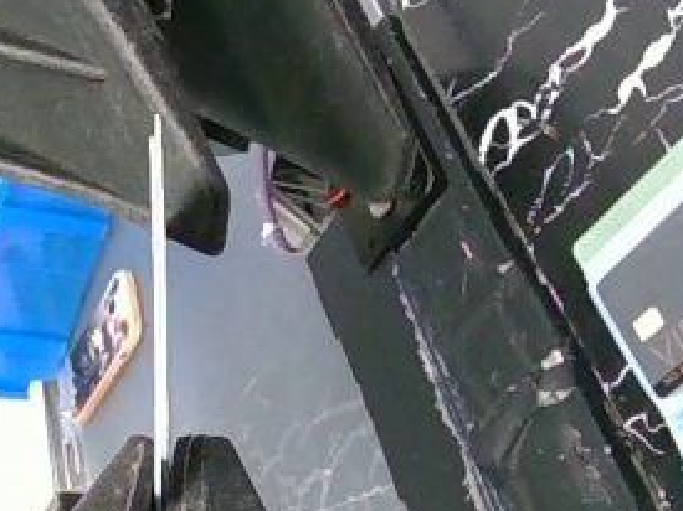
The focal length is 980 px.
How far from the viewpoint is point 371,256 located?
1.722 feet

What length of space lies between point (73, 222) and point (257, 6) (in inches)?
27.68

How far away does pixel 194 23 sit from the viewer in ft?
0.705

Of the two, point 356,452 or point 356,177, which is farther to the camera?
point 356,452

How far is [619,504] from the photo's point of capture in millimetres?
372

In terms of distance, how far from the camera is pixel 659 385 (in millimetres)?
348

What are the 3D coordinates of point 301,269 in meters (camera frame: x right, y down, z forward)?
(-0.025, 0.009, 0.589)

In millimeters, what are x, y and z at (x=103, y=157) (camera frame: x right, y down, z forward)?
(-43, -18, 174)

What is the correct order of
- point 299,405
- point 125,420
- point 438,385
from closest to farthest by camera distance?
point 438,385
point 299,405
point 125,420

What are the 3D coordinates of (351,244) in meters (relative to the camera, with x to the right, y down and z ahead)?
(0.004, -0.006, 0.547)

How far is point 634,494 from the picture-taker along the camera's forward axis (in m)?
0.368

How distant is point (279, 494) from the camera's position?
1.870ft

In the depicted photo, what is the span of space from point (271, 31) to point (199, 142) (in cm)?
4.8

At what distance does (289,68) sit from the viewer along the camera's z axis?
0.201 m

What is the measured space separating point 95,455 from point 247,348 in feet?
0.938

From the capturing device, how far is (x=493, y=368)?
43.9cm

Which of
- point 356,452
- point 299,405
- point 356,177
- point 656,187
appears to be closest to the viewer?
point 356,177

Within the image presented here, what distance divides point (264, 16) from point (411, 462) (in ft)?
1.015

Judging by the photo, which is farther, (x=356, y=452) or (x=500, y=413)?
(x=356, y=452)

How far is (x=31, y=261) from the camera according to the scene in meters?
0.871

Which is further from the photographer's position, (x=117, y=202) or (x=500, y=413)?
(x=500, y=413)

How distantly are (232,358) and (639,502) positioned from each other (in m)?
0.336
